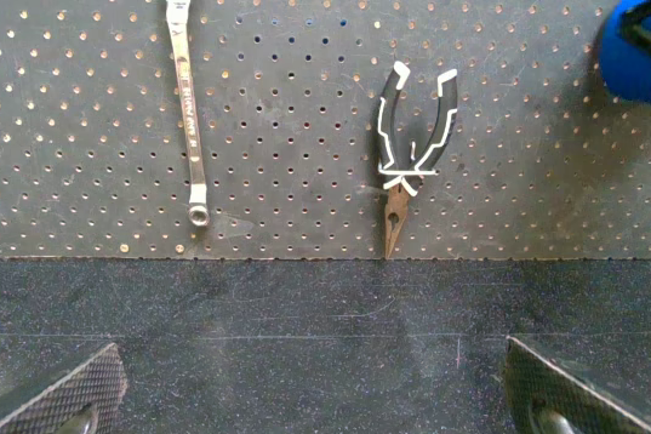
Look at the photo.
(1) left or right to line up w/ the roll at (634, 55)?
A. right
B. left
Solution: A. right
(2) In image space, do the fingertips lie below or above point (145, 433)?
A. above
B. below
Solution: A. above
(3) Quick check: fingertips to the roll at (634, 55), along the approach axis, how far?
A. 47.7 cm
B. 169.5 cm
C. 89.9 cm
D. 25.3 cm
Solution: D. 25.3 cm
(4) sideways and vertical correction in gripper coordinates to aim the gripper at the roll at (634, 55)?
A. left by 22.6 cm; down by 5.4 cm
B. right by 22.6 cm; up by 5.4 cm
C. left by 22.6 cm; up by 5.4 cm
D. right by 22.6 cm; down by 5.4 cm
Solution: B. right by 22.6 cm; up by 5.4 cm
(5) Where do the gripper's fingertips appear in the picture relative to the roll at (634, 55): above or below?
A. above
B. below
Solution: B. below
